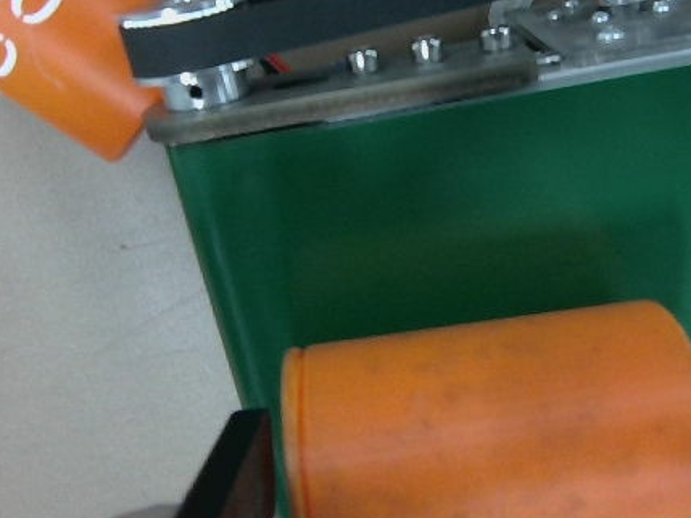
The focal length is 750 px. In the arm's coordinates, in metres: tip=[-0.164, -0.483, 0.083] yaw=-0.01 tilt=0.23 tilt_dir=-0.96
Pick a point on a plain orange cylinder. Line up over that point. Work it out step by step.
Plain orange cylinder: at (558, 425)
Where the gripper would land: (494, 423)
Error right in the picture ≈ 0.010 m
Error up in the picture ≈ 0.009 m
Picture right, in the arm's axes = (cos(yaw), sin(yaw)) = (cos(-0.01), sin(-0.01)) = (1.000, -0.010)
Picture up, in the arm's axes = (-sin(yaw), cos(yaw)) = (0.010, 1.000)
Move = error right × picture right + error up × picture up = 0.010 × (1.000, -0.010) + 0.009 × (0.010, 1.000) = (0.010, 0.009) m
Goal = tip + move = (-0.164, -0.483) + (0.010, 0.009) = (-0.154, -0.474) m
Distance to move = √(0.010² + 0.009²) = 0.013 m
Lined up before the move (within 0.02 m)? 0.013 < 0.02, so yes
